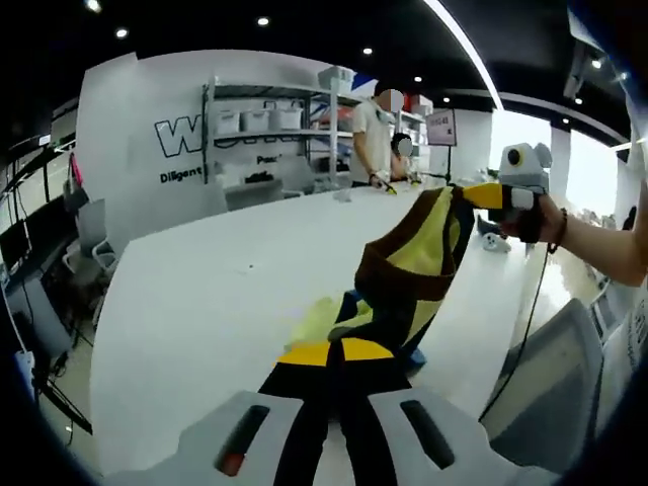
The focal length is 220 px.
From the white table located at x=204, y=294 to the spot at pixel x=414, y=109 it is 16.5 feet.
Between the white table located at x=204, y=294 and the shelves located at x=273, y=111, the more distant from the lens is the shelves.
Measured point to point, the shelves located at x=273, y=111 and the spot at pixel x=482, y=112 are 17.2 feet apart.
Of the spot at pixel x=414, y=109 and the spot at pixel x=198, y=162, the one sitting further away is the spot at pixel x=414, y=109.
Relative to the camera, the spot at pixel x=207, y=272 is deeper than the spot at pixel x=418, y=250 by 1.2 feet.
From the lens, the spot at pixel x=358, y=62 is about 9.3 feet away.
